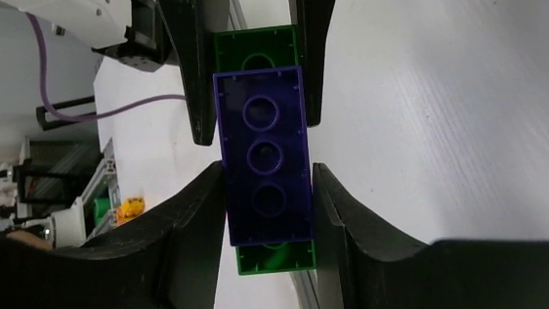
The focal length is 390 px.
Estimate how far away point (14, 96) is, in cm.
252.0
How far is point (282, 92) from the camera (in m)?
0.138
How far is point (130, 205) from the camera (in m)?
0.710
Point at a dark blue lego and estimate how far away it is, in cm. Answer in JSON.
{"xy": [262, 123], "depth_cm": 13.9}
